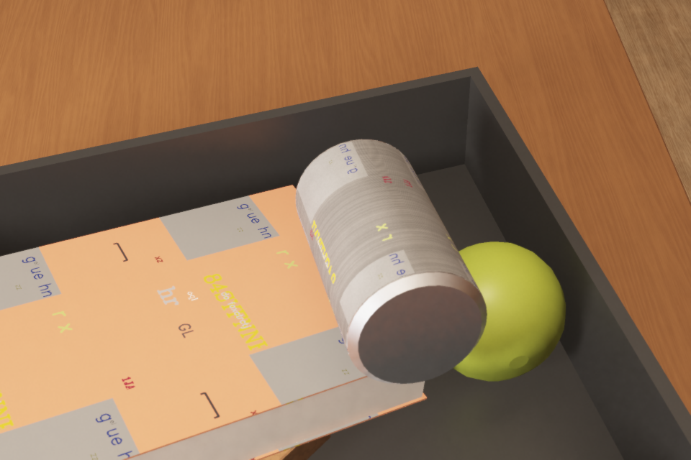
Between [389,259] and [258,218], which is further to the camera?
[258,218]

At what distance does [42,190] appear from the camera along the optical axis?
0.587 meters

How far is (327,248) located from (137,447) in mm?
127

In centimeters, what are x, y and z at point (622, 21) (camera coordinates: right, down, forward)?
(59.4, -44.9, 221.4)

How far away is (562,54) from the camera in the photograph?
0.749m

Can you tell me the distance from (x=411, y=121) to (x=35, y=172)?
222 mm

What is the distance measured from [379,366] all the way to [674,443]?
13.4cm

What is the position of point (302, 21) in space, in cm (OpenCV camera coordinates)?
(-3.3, -15.9, 78.7)

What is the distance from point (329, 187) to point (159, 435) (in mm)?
147

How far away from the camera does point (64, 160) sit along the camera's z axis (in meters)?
0.577

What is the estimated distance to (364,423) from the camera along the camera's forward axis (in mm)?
537

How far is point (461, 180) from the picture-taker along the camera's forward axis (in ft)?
2.160

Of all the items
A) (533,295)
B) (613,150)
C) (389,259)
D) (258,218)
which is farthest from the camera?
(613,150)

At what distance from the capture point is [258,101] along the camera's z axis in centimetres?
72.4

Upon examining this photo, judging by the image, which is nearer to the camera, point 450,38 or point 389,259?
point 389,259

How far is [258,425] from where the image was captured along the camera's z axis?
471mm

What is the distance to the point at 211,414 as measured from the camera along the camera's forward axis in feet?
1.512
